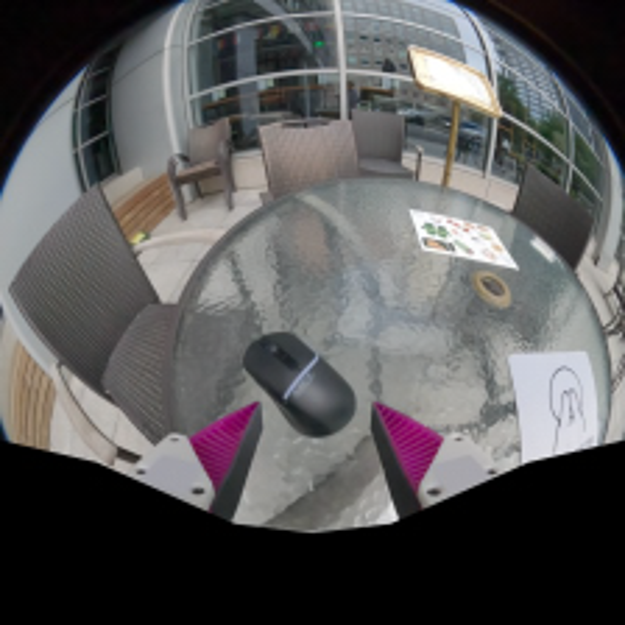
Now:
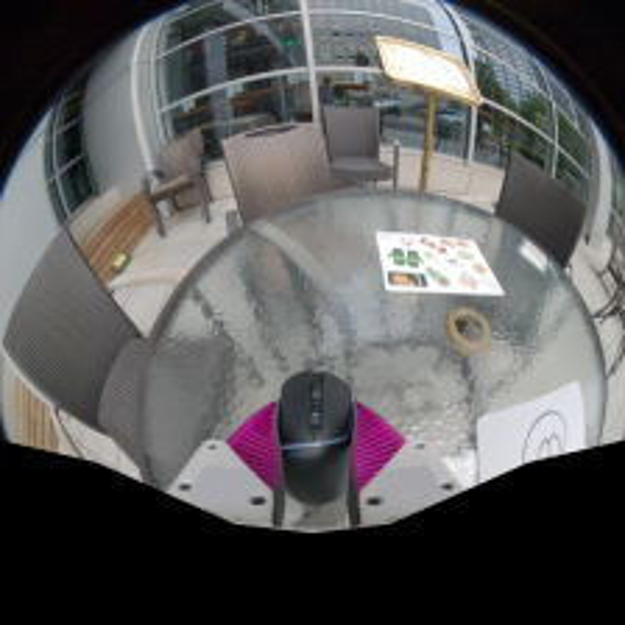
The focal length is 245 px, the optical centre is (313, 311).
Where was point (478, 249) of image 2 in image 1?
[495, 234]
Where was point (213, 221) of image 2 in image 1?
[235, 209]
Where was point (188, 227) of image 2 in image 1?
[210, 213]
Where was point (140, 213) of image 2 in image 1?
[162, 195]
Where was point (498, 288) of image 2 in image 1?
[513, 264]
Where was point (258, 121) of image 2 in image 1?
[285, 117]
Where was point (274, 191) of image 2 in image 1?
[305, 179]
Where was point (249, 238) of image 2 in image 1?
[292, 205]
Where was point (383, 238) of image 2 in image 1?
[416, 215]
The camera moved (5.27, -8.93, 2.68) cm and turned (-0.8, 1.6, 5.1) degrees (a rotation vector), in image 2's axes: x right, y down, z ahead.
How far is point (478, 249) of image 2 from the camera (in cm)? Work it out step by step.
In image 1: (495, 234)
Lens distortion: too large to triangulate
Depth ≈ 39.1 cm
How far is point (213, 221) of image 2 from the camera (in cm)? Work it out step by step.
In image 1: (235, 209)
Lens distortion: too large to triangulate
Depth ≈ 210.9 cm
